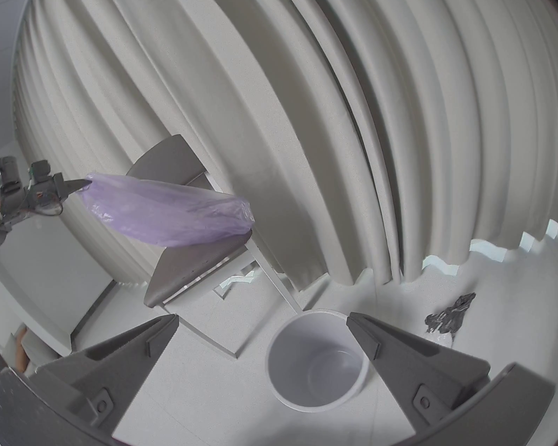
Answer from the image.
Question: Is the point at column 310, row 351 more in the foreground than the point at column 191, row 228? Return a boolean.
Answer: False

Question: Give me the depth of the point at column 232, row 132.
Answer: About 45 cm from the camera.

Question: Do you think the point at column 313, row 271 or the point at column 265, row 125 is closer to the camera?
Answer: Looks like the point at column 265, row 125.

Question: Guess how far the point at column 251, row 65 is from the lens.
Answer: Roughly 31 cm.

